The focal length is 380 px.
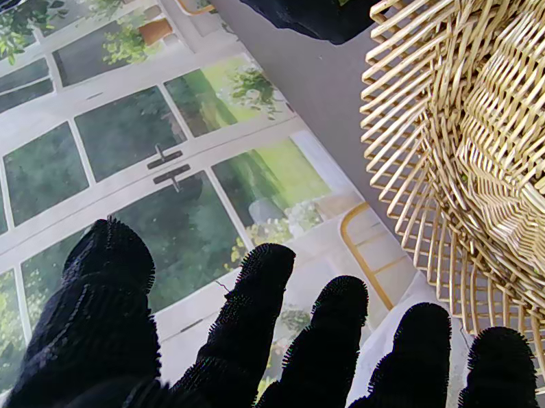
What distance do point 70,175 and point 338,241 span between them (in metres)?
0.55

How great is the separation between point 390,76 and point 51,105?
34.30 inches

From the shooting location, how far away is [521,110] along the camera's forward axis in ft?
0.70

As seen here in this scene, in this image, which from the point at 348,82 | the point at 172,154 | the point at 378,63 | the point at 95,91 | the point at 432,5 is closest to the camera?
the point at 432,5

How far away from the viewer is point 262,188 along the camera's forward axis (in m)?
0.72

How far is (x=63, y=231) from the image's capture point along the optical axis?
2.270ft

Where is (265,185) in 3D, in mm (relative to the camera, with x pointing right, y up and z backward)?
(-13, 36, -719)

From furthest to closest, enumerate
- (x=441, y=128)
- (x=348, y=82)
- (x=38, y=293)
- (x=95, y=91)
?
1. (x=95, y=91)
2. (x=38, y=293)
3. (x=348, y=82)
4. (x=441, y=128)

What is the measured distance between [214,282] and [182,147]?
30.2 centimetres

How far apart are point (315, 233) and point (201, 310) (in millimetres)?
231

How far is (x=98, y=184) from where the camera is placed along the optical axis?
2.424ft

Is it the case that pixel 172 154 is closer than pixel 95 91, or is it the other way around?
pixel 172 154

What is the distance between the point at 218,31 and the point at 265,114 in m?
0.31

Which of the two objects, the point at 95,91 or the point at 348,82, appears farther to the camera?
the point at 95,91

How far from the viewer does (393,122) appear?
27.5 cm

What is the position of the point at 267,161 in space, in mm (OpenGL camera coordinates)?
(-9, 85, -750)

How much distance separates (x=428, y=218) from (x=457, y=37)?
165mm

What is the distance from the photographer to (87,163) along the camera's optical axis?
0.77 meters

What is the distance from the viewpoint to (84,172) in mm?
757

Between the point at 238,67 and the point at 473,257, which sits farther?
the point at 238,67

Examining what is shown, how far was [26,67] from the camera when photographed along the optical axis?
3.079 feet

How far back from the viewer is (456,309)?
312 millimetres

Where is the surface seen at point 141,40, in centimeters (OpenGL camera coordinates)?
(-33.4, 41.9, -95.9)
